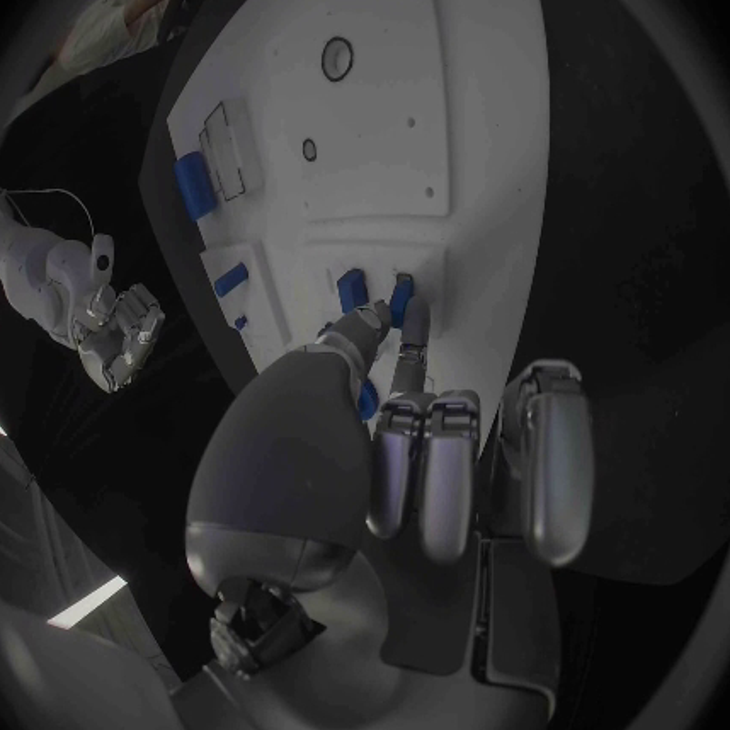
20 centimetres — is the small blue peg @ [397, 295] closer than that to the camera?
Yes
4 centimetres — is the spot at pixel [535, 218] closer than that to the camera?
No
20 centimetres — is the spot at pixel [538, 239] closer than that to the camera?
Yes
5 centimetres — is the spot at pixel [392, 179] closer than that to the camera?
No
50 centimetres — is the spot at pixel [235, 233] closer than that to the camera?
Yes
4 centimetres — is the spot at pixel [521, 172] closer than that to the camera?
No
